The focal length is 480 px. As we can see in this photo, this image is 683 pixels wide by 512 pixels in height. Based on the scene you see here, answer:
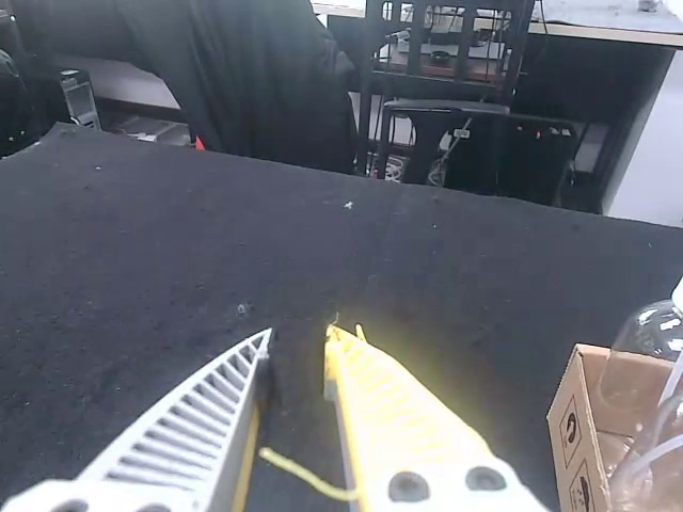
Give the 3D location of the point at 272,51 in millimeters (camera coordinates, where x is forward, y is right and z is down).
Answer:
(827, -97, -338)

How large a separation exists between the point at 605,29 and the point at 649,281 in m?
1.23

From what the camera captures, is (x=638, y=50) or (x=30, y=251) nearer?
(x=30, y=251)

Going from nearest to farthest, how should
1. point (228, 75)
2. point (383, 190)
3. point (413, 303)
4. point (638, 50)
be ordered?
point (413, 303) → point (383, 190) → point (228, 75) → point (638, 50)

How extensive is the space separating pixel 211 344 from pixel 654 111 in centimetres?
160.3

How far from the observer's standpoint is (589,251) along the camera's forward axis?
1.229ft

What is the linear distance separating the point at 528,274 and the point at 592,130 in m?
1.45

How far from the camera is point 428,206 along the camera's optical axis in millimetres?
425

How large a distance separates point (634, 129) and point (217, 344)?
5.393ft

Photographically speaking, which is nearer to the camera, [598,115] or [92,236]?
[92,236]

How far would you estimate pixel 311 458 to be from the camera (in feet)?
0.76

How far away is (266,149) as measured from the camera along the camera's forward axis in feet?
3.01

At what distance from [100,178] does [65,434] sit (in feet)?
0.92

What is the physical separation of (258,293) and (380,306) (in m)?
0.08

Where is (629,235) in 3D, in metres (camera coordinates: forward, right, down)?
(0.393, 0.241, -0.012)

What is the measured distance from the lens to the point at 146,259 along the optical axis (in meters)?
0.36

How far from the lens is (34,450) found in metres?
0.23

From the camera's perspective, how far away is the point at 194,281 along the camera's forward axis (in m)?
0.34

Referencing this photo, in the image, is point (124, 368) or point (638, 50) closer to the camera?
point (124, 368)

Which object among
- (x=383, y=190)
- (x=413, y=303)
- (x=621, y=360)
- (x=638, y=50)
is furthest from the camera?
(x=638, y=50)

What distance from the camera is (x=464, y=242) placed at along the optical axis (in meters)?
0.38

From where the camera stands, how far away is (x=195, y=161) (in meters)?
0.49

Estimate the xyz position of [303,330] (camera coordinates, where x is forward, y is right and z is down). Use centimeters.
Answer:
(30.0, -1.6, 4.9)
